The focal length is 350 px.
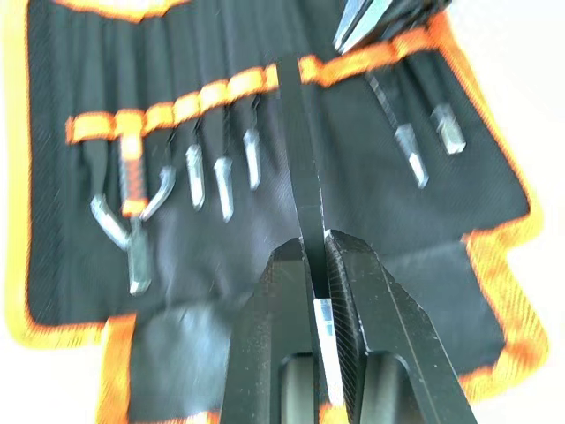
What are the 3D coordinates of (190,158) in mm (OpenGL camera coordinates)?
(-45, 25, -169)

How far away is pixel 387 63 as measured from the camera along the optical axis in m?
0.17

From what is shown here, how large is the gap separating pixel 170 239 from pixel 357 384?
0.12 metres

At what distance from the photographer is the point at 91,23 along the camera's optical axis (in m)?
0.19

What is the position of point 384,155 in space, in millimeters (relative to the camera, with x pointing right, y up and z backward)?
(47, 25, -160)

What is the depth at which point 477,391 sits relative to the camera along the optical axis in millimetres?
128

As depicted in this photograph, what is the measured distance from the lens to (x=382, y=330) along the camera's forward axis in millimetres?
61

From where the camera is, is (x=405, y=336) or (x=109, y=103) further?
(x=109, y=103)

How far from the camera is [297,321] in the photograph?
62mm

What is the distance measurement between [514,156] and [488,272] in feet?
0.17

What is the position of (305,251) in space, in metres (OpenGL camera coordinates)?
(0.006, -0.011, -0.091)

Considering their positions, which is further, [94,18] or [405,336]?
[94,18]

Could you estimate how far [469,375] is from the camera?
0.13 m

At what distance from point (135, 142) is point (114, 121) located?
0.057 feet

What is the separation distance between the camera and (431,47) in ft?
0.55

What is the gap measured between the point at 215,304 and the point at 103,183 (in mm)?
80

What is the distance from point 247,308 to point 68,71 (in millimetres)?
178

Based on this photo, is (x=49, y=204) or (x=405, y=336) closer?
(x=405, y=336)

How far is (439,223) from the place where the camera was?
0.15 m

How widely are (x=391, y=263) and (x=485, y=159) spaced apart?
61 mm

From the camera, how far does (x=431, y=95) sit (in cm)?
16.1
